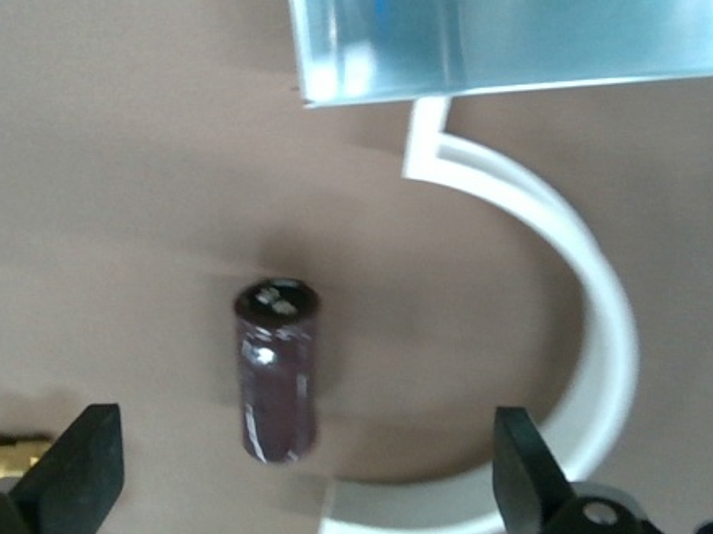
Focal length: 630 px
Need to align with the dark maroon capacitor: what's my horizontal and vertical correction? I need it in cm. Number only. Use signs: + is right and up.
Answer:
(-1.3, +0.2)
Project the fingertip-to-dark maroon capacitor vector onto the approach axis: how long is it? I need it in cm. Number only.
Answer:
5.1
